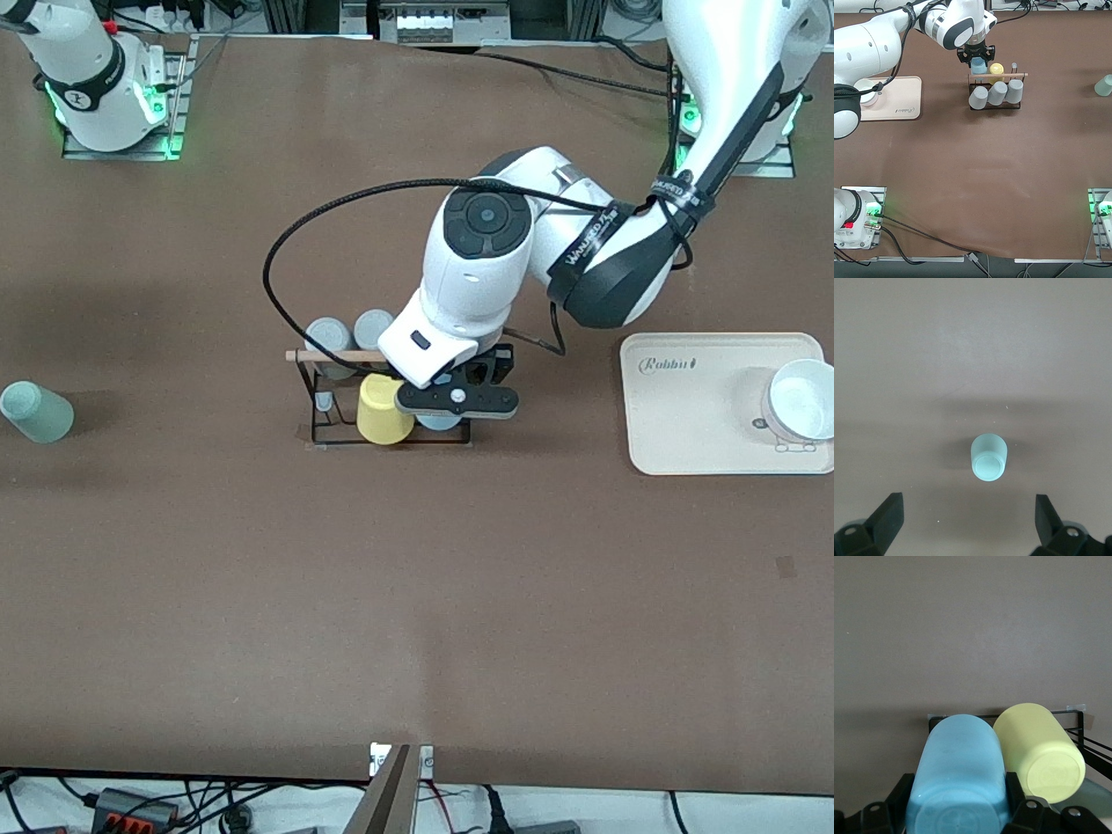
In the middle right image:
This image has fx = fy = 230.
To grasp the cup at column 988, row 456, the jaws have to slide right.
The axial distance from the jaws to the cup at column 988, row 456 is 21.4 centimetres.
